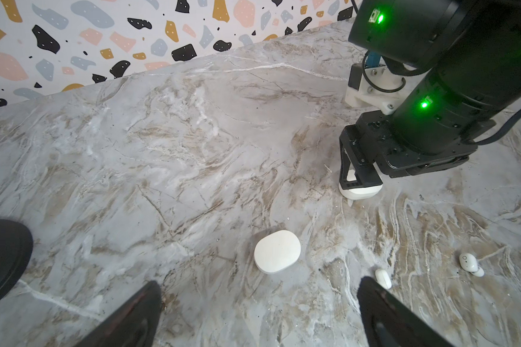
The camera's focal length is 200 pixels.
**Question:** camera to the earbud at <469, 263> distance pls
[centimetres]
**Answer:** Roughly 25.0cm.

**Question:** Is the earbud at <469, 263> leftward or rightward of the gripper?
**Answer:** I'm going with right.

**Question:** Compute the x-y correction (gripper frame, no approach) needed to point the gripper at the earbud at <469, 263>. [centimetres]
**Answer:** It's 26.8cm right and 11.3cm down in the gripper's frame.

